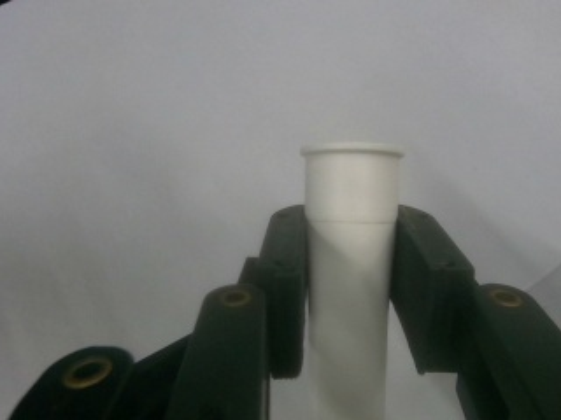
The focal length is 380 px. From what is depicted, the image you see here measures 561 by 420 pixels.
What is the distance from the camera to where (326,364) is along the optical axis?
3.28 inches

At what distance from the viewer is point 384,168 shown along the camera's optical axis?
7.9cm

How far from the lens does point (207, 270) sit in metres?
0.18

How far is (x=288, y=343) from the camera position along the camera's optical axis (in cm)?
6.9

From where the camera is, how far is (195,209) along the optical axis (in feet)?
0.64

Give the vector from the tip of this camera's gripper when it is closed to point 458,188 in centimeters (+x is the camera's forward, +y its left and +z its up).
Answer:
(6.8, -6.8, 1.9)

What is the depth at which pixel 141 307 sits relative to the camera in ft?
0.60

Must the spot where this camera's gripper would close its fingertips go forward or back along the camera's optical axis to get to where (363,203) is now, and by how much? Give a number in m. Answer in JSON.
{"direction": "back", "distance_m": 0.034}

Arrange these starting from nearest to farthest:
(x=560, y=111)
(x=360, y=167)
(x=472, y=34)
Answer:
(x=360, y=167)
(x=560, y=111)
(x=472, y=34)

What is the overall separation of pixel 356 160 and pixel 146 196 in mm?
149

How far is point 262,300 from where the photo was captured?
0.06 meters

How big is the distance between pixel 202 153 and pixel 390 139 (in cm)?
9.9

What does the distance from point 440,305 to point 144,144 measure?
0.607 ft

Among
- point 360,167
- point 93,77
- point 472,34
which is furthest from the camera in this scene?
point 93,77

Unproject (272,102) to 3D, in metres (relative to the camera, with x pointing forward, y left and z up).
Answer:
(0.212, 0.004, 0.060)

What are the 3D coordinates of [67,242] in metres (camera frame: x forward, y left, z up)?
(0.199, 0.105, -0.016)

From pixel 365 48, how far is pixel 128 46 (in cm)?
14.4

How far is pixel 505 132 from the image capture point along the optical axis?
0.19 meters

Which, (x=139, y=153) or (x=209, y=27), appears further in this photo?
(x=209, y=27)

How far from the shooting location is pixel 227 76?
22.3 centimetres

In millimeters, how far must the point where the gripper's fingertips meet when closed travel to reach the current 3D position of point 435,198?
89

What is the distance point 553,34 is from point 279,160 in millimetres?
172

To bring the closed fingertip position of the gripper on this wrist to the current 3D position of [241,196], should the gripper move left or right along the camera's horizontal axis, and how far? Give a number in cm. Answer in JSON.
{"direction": "left", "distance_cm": 3.8}

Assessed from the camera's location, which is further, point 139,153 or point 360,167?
point 139,153

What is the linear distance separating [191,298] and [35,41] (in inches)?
7.83

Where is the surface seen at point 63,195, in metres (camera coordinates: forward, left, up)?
(0.209, 0.113, 0.008)

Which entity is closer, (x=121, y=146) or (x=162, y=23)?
(x=121, y=146)
